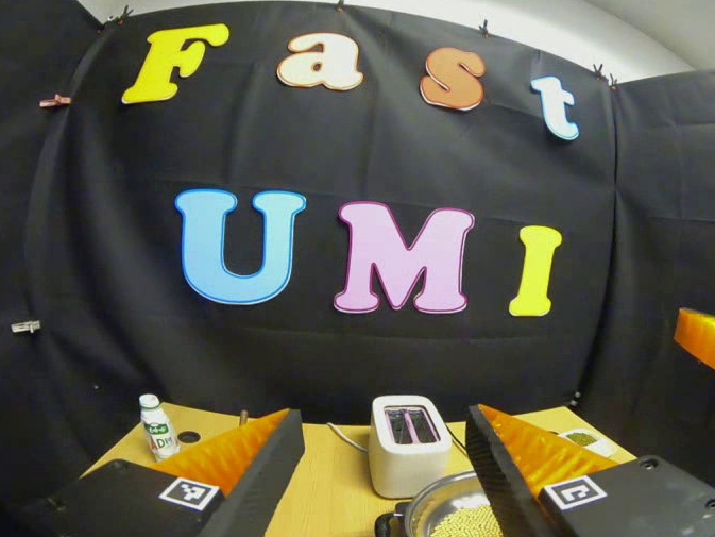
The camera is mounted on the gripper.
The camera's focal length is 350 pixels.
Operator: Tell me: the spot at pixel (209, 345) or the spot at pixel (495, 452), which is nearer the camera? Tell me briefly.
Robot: That would be the spot at pixel (495, 452).
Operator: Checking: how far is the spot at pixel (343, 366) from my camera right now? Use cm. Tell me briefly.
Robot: Roughly 84.9cm from the viewpoint.
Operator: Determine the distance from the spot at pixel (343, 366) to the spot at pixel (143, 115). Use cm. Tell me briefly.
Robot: Close to 97.7cm.
